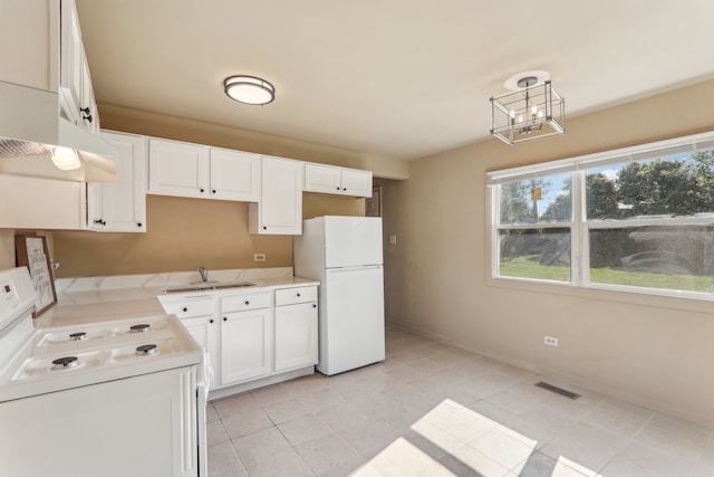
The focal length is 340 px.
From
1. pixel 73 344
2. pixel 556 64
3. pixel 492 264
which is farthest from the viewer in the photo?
pixel 492 264

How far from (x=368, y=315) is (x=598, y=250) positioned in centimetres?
222

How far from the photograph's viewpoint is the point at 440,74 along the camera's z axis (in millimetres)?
2326

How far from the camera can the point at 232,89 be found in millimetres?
2428

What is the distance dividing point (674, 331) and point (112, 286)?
4461 millimetres

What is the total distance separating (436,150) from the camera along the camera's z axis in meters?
4.29

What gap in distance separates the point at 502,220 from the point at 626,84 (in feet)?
5.44

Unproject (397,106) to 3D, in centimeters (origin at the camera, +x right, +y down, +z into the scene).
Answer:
(35, -113, 291)

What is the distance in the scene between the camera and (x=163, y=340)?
1.47 metres

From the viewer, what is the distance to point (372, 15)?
67.9 inches

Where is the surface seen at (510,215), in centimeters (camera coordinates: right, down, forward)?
(169, -26, 374)

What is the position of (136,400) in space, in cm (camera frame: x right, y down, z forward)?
(-76, 56, 117)

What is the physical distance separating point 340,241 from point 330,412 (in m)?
1.52

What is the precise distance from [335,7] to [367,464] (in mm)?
2512

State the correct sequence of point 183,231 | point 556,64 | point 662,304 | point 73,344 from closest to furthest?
point 73,344, point 556,64, point 662,304, point 183,231

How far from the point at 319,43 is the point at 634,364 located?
3361 mm

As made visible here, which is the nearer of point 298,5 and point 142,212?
point 298,5

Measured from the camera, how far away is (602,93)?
2605mm

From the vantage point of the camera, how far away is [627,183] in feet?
9.37

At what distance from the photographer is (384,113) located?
121 inches

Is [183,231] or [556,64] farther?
[183,231]

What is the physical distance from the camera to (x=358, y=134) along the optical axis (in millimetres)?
3662

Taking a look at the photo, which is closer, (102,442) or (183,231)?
(102,442)
